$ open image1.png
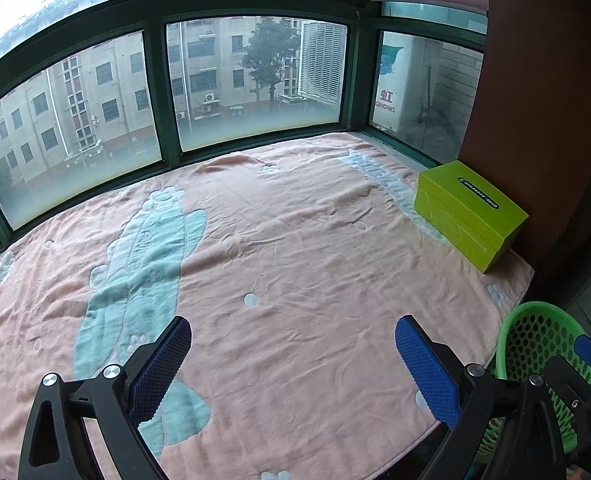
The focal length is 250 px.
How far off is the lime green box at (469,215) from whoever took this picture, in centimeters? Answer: 35.2
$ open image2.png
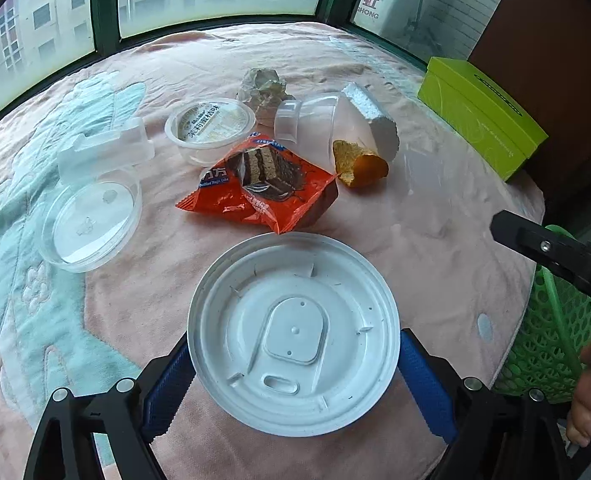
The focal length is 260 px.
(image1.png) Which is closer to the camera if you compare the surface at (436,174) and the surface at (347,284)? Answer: surface at (347,284)
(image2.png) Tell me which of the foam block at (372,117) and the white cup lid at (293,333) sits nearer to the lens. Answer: white cup lid
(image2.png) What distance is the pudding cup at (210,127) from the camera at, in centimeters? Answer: 17.8
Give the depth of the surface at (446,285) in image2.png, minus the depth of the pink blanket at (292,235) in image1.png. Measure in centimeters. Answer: -24.7
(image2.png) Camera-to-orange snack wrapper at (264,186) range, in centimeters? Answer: 13.9
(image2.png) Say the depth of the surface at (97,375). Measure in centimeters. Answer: 10.2
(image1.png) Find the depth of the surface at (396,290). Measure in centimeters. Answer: 33.8
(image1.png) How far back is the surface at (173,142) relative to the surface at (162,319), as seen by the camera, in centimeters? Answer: 28.1
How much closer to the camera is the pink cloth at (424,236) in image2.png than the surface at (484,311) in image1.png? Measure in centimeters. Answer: 10.7
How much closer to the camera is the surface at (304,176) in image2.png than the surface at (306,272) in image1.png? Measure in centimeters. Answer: 22.0
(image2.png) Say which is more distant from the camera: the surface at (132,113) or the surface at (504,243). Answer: surface at (132,113)
